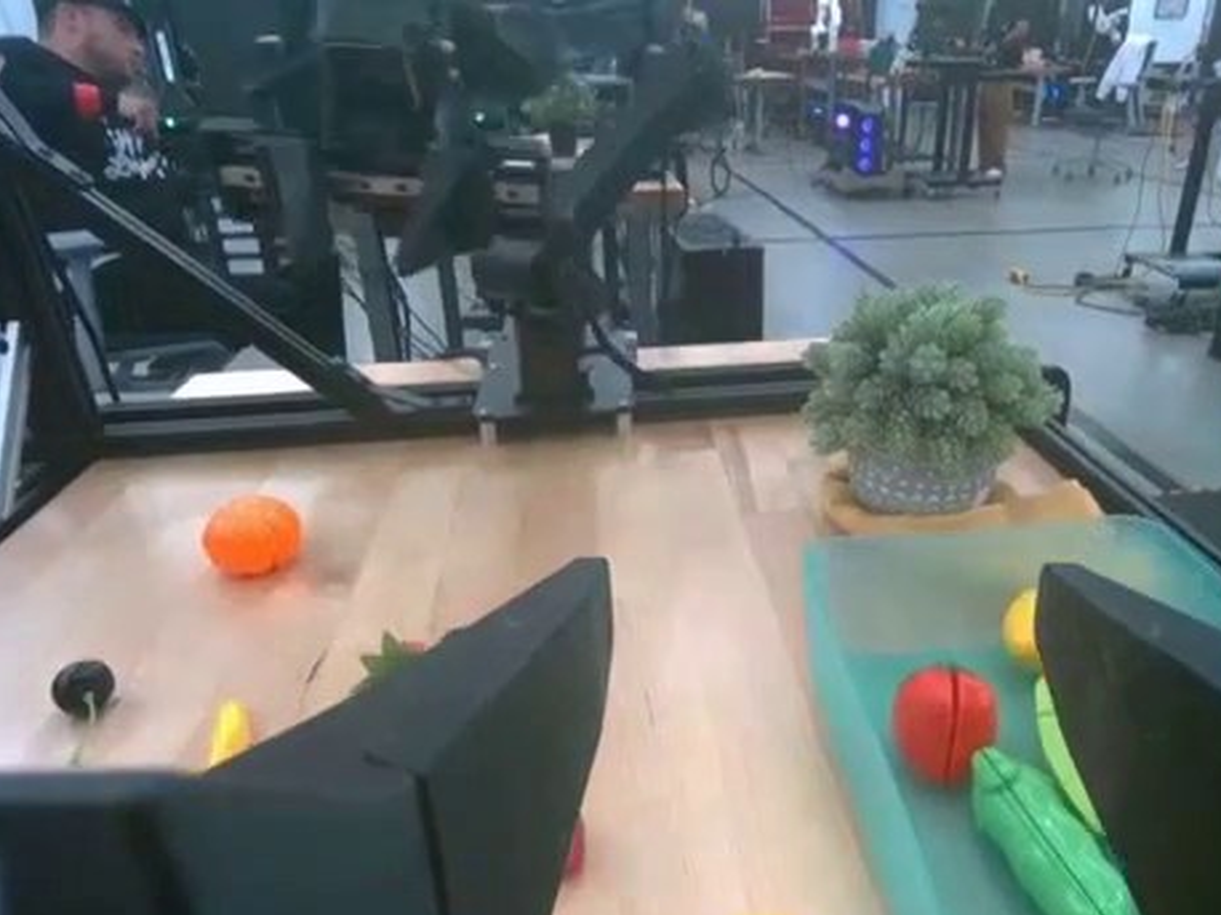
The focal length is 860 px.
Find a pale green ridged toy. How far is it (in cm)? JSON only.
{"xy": [1067, 870], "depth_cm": 29.6}
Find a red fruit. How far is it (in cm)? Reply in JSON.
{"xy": [947, 705], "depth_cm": 35.6}
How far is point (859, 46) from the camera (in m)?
5.04
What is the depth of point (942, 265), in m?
4.25
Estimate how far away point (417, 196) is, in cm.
48.0
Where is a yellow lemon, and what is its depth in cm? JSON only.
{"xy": [1014, 614], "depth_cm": 42.4}
